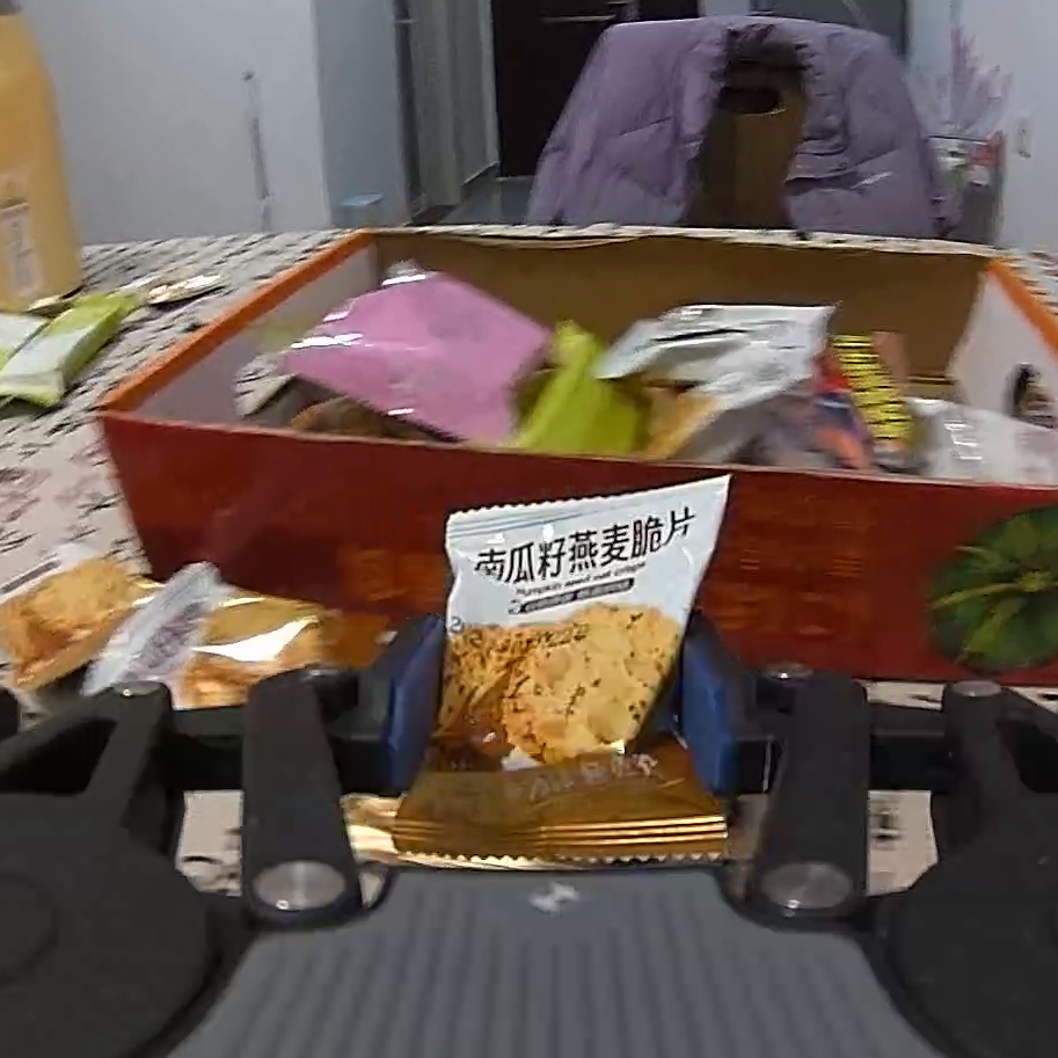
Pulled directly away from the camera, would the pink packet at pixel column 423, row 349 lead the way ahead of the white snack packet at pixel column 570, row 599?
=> yes
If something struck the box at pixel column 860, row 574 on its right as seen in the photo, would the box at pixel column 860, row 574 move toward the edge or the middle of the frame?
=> the middle
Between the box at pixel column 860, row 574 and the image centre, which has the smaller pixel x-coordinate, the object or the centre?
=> the centre
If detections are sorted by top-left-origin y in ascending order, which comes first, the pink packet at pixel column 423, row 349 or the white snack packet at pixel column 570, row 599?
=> the pink packet
